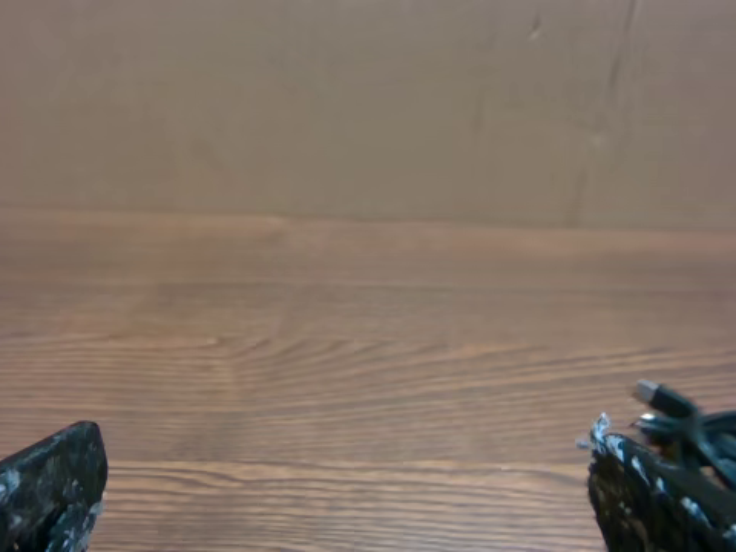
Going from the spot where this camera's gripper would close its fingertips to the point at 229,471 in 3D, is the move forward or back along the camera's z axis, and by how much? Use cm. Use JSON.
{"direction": "forward", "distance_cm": 19.3}

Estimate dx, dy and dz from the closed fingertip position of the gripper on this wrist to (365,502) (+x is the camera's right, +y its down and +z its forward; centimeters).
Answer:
(0.2, 9.2, 18.1)

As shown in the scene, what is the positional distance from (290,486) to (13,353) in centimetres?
24.6

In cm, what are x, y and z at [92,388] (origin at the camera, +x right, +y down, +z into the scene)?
(-19.1, 7.8, 33.9)

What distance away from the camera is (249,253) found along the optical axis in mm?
524

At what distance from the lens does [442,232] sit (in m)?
0.598

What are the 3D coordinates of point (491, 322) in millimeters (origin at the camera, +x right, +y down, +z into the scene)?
(108, 41, 439)

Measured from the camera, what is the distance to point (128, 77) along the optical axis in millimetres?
537

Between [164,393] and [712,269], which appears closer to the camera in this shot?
[164,393]

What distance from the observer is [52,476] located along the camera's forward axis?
77 mm

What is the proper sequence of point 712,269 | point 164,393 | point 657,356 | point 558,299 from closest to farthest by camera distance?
point 164,393, point 657,356, point 558,299, point 712,269

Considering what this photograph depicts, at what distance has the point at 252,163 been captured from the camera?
0.589m

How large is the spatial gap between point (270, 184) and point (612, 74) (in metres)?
0.411

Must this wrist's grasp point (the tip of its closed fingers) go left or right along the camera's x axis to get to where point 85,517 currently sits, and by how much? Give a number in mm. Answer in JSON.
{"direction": "left", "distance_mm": 47}

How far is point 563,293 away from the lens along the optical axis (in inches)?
19.27

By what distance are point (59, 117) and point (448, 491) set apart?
1.859 feet

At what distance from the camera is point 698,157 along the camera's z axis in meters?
0.613

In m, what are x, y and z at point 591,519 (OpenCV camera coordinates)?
(0.123, 0.134, 0.276)

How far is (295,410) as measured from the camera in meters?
0.335

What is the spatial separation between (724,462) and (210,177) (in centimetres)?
54.7

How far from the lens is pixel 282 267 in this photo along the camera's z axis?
504mm

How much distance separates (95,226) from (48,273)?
11.2 centimetres

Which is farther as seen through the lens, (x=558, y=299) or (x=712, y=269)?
(x=712, y=269)

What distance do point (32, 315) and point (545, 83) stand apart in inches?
22.13

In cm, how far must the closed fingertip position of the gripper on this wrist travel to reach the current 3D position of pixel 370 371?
28.0

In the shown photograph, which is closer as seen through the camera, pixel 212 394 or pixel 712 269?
pixel 212 394

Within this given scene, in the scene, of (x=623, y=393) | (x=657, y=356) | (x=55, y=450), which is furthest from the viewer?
(x=657, y=356)
